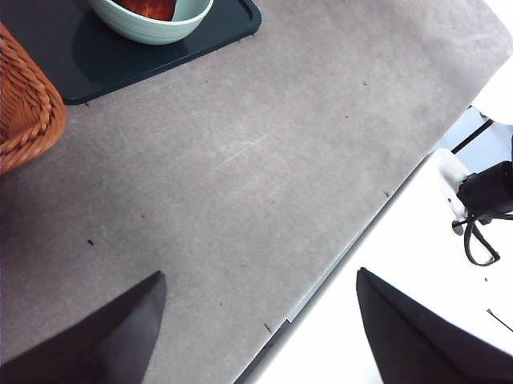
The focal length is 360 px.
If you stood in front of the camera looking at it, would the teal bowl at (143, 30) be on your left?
no
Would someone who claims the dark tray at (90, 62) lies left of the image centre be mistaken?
no
